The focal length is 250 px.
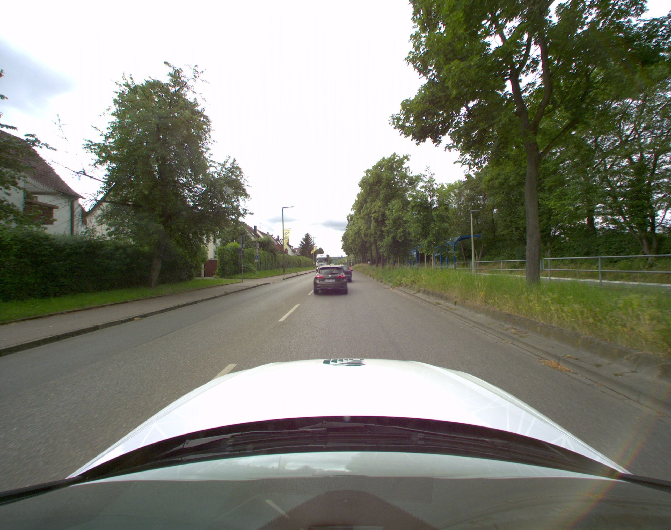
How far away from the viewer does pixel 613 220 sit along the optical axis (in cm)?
1855

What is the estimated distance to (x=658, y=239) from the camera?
17.4 m

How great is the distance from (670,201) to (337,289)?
19712 millimetres

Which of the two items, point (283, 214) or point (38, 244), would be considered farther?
point (283, 214)

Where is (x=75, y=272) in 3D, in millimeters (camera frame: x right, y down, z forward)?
(-12930, 427, 12259)

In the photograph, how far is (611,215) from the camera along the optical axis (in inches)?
678

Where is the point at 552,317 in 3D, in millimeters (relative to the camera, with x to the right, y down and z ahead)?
(3947, 989, 4675)

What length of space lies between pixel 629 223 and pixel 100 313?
1132 inches

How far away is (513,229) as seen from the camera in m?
26.3

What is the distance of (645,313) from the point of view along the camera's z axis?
337 cm

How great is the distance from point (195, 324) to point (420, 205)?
12.8 meters

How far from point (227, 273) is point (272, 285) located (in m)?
10.6

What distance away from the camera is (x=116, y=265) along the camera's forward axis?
44.5 ft

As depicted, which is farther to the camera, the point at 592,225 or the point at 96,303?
the point at 592,225

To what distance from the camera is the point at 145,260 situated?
15425 millimetres

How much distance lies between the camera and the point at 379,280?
21813 mm

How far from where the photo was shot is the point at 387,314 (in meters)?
7.64

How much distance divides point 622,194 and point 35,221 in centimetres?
3280

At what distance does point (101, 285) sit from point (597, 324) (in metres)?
19.1

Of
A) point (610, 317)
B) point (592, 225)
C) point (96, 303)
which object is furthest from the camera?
point (592, 225)

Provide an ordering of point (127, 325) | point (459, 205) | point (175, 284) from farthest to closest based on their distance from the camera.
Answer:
point (459, 205), point (175, 284), point (127, 325)

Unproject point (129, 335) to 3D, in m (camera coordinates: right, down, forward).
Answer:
(-5.02, 1.69, 5.99)

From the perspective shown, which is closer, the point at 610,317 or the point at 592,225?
the point at 610,317
